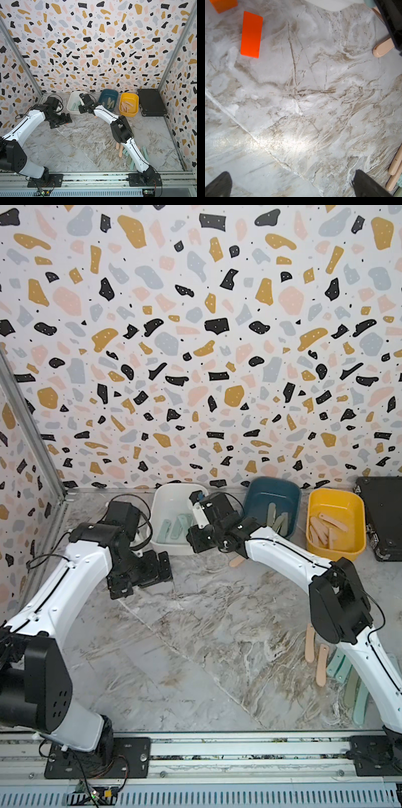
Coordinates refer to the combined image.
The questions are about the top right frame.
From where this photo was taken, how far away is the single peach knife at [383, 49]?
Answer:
25.7 cm
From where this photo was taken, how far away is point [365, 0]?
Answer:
15.3 cm
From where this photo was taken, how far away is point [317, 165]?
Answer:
27.0 cm
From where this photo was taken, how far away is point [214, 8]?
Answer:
15.6 cm
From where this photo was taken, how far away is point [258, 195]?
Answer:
23.2 cm
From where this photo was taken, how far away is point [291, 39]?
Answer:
20.0 cm
